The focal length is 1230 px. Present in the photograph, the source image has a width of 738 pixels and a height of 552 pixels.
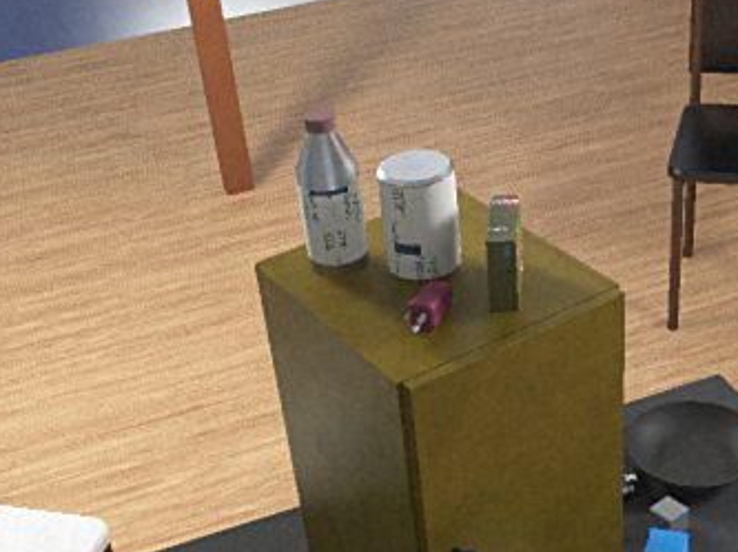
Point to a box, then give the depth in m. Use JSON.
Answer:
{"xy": [504, 253], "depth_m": 1.116}

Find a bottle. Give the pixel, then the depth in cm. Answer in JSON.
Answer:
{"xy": [331, 198], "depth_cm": 119.1}

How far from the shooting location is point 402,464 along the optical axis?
112.0 centimetres

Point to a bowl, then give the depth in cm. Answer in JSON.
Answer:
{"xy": [694, 444], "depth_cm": 158.2}

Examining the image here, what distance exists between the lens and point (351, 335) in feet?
3.745

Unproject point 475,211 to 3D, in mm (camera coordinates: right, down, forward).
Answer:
(115, -68, 1326)

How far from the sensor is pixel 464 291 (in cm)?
118.8

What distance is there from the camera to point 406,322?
1.115 meters

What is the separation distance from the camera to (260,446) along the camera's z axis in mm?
2936

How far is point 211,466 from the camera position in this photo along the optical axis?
113.82 inches

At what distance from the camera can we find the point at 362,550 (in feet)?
4.279

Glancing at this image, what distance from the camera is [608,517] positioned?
4.215 ft
